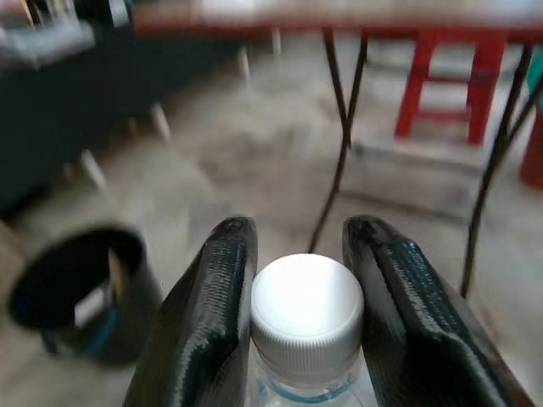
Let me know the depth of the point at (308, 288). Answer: Roughly 8.3cm
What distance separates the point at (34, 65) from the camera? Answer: Roughly 100.7cm
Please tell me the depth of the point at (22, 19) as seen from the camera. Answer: Roughly 101.9cm
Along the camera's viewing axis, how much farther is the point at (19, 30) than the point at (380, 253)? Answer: Roughly 93.9cm
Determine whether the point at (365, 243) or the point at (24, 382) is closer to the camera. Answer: The point at (365, 243)
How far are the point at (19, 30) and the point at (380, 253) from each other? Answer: Roughly 130.9cm
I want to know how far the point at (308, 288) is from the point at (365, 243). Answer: Roughly 1.7cm
